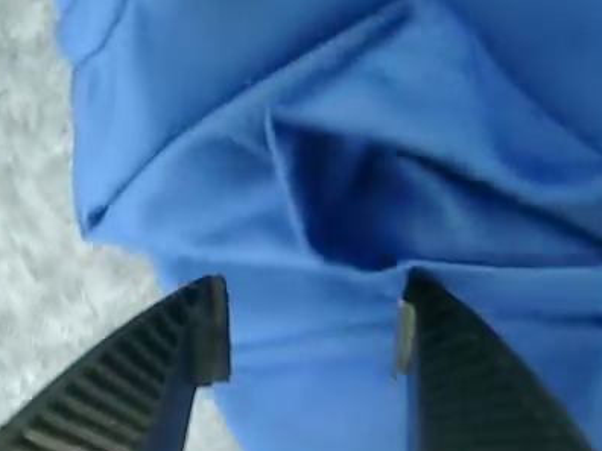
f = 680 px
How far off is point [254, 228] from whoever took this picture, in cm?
Roughly 13.6 cm from the viewpoint.

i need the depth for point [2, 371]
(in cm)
Close to 18.1 cm.

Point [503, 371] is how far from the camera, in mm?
106 mm.

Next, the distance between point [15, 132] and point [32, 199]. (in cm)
It comes to 1.7 cm.

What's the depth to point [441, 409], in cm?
Somewhere near 9.7 cm.

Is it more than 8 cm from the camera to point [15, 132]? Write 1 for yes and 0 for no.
1

